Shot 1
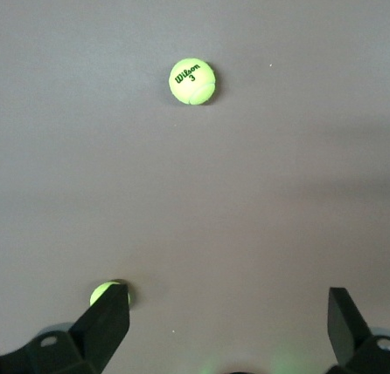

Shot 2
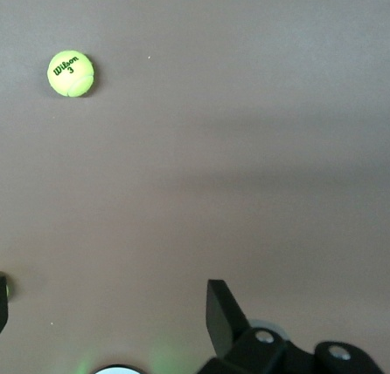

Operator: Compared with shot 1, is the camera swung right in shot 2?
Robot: Yes
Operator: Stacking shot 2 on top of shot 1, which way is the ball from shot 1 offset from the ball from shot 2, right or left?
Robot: Right
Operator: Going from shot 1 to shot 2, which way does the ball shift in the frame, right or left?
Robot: Left
